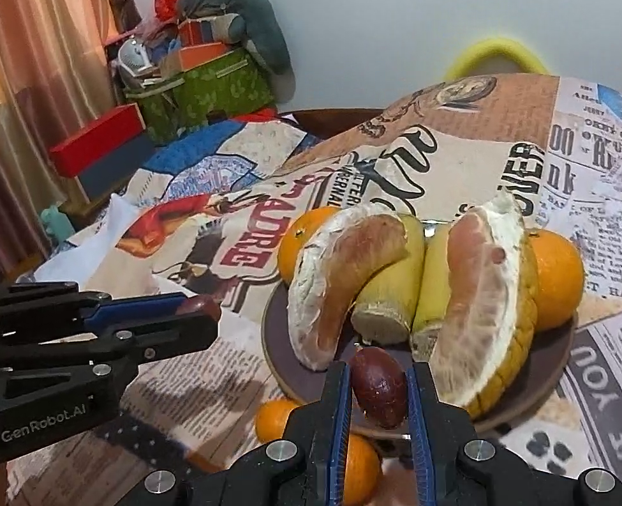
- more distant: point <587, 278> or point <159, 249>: point <159, 249>
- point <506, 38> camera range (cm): 108.3
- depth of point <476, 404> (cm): 15.0
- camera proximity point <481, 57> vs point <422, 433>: point <422, 433>
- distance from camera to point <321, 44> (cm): 148.4
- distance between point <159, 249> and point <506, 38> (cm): 129.2
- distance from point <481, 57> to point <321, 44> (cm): 66.0
